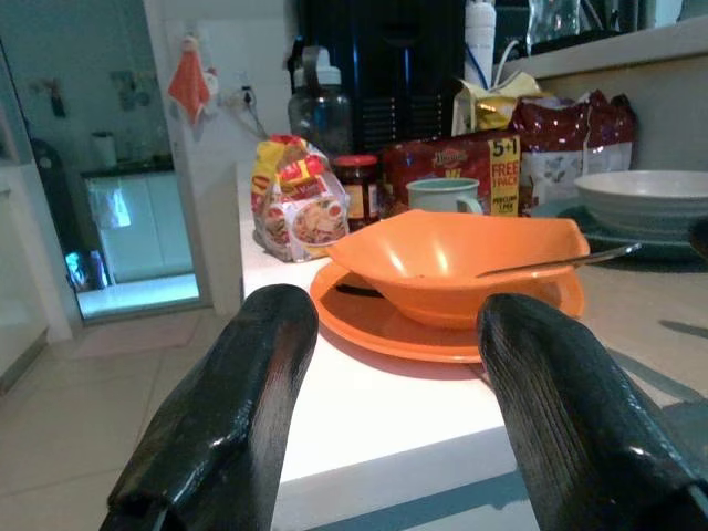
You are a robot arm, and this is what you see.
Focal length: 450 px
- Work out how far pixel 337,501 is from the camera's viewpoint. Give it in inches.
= 8.7
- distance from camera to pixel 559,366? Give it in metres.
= 0.069
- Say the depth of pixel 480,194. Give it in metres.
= 0.586
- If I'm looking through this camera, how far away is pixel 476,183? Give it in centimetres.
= 50.5
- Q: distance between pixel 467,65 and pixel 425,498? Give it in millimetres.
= 715
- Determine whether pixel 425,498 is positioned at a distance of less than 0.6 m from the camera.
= Yep.
